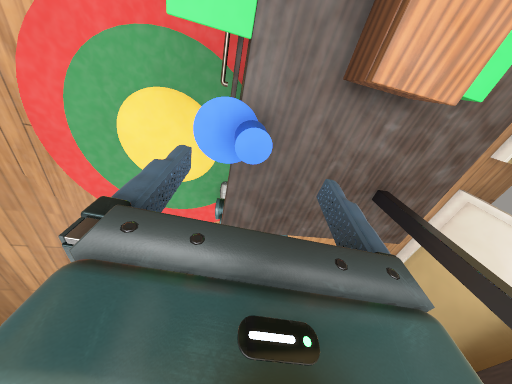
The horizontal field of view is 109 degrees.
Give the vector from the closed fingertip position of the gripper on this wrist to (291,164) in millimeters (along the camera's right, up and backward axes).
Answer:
(70, 41, -220)

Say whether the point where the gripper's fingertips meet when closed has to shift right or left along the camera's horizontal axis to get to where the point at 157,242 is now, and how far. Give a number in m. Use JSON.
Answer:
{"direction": "left", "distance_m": 0.032}

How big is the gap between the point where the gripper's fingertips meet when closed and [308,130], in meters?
0.230

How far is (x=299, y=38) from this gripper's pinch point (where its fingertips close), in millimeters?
240

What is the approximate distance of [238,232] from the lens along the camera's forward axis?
65 mm

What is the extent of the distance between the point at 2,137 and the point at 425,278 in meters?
3.321

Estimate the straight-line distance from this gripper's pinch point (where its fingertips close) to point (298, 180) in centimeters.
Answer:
25.9

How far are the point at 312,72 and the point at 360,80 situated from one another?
7.3 centimetres

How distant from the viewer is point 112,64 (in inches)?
33.99

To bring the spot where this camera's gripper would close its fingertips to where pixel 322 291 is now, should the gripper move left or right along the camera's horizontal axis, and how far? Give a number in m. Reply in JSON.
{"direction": "right", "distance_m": 0.018}

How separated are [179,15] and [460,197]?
2.299m

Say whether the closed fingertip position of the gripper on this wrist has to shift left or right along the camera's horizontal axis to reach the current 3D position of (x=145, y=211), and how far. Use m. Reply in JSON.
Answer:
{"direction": "left", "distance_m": 0.040}

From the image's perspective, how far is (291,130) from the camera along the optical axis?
333 mm

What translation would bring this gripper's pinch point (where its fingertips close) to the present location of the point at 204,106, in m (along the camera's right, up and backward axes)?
(-0.086, 0.123, -0.142)

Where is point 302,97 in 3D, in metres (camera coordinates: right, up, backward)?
(0.078, 0.158, -0.304)

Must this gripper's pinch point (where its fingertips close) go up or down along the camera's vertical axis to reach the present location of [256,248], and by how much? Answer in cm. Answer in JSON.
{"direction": "down", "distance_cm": 3.4}

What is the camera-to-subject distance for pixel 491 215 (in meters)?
1.366

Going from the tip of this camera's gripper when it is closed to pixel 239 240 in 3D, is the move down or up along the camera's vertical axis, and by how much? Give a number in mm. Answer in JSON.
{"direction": "down", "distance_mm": 32}

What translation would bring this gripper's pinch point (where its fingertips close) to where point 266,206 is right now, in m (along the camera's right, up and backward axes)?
(0.022, -0.049, -0.273)

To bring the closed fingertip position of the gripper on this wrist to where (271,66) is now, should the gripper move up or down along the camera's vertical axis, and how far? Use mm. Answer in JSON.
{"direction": "up", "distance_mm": 175}
